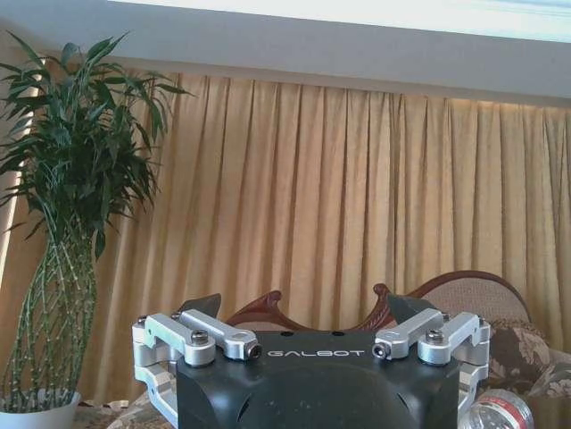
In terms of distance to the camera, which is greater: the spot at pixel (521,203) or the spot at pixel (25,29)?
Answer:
The spot at pixel (521,203)
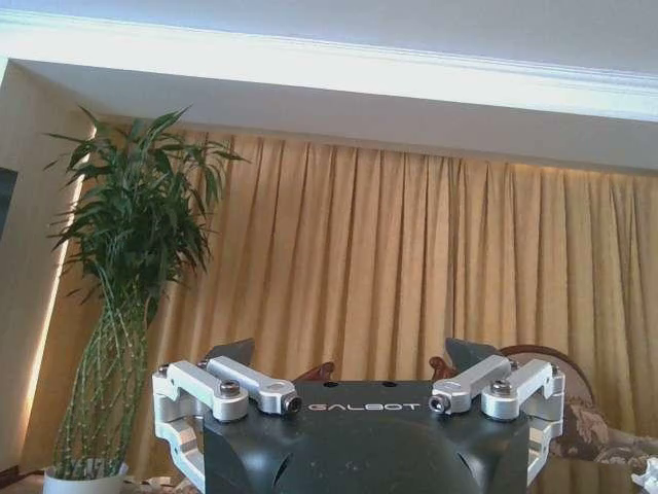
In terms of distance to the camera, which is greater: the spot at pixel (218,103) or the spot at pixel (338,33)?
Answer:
The spot at pixel (218,103)
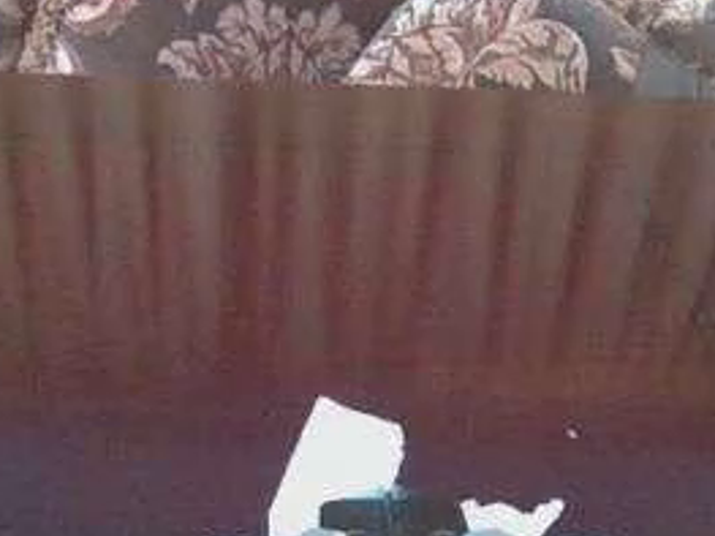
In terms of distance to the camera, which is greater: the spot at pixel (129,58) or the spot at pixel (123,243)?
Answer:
The spot at pixel (129,58)
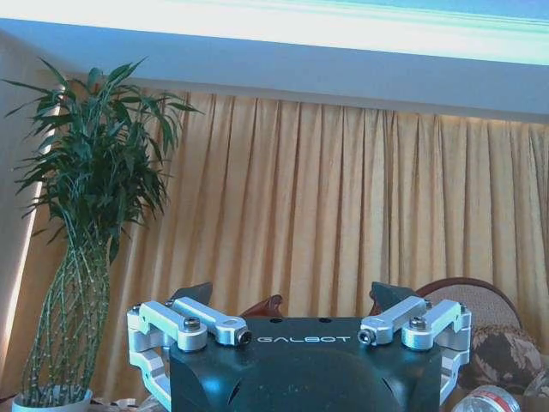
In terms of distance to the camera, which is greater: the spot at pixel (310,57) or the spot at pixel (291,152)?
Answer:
The spot at pixel (291,152)
